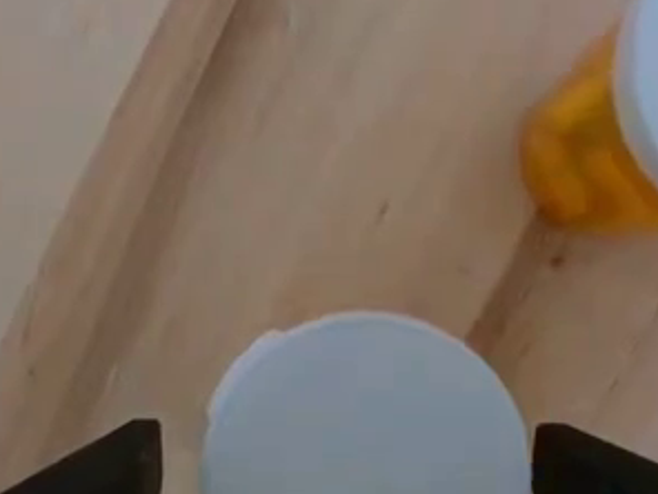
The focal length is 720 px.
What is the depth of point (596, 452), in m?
0.092
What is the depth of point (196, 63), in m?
0.163
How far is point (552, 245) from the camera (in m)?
0.166
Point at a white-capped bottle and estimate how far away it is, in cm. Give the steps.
Position in the image: (367, 475)
Edge pixels: (201, 475), (530, 475)
Apparent size = 530 - 201 = 329 px
Real size ~ 4.7 cm
Distance from the camera = focal length * real size / apparent size = 720 * 4.7 / 329 = 10.3 cm
